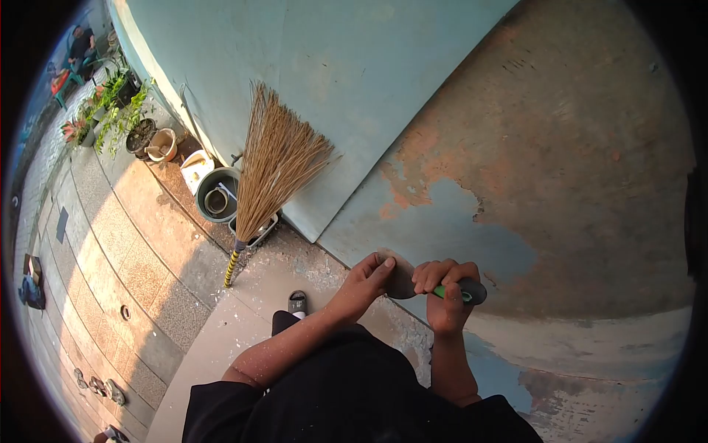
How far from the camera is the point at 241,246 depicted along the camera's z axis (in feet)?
2.878

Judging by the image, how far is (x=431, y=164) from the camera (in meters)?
0.342

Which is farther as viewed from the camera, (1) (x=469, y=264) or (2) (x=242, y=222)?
(2) (x=242, y=222)

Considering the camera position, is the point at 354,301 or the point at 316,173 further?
the point at 316,173

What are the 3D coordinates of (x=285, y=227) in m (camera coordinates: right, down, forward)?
(-0.454, 0.020, 1.417)

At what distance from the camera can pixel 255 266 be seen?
1.304 metres

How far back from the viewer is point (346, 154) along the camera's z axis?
42.1cm

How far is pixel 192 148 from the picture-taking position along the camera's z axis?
129.6 centimetres

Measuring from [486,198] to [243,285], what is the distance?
4.519 feet

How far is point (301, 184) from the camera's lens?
54.6cm

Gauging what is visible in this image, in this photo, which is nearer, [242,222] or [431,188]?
[431,188]

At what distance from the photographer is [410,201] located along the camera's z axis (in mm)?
463

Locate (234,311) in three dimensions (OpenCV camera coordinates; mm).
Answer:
(-760, 543, 1204)

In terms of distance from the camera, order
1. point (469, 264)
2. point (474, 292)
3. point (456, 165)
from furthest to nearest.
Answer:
1. point (456, 165)
2. point (469, 264)
3. point (474, 292)

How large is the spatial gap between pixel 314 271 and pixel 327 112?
3.906 ft

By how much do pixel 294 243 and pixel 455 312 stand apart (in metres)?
1.284

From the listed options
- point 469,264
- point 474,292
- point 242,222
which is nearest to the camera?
point 474,292

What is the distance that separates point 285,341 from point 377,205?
37.6 cm

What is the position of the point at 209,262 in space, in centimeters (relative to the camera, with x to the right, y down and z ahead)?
(-93.9, 24.2, 122.4)

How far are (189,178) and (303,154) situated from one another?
134.4cm

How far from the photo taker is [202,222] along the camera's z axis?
1.252m

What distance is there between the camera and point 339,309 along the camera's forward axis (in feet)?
1.107

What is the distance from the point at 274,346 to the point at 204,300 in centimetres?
119.2
